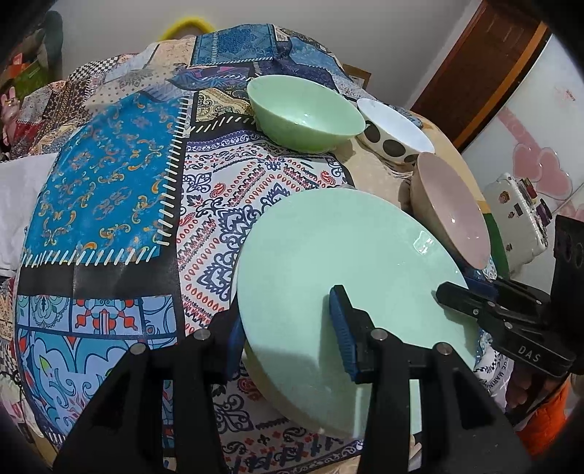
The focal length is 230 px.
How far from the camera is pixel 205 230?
0.17 meters

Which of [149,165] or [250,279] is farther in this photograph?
[149,165]

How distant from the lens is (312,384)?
95mm

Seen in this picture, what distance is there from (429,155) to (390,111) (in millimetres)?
154

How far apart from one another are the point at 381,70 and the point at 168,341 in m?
2.22

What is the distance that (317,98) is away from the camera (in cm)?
26.9

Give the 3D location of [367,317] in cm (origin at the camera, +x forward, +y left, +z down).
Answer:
(9.2, -3.3, 3.6)

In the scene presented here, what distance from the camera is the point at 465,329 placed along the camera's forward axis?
0.420ft

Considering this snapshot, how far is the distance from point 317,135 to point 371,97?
0.46 meters

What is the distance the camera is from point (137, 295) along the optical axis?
0.13 meters

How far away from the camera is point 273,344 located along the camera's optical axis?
102 mm

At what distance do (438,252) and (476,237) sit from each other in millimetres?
136

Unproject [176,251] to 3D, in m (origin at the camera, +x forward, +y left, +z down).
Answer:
(0.154, 0.089, 0.012)

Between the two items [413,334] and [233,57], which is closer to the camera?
[413,334]

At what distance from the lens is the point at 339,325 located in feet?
0.32

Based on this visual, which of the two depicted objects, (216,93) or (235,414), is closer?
(235,414)

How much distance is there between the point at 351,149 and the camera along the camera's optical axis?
0.883ft
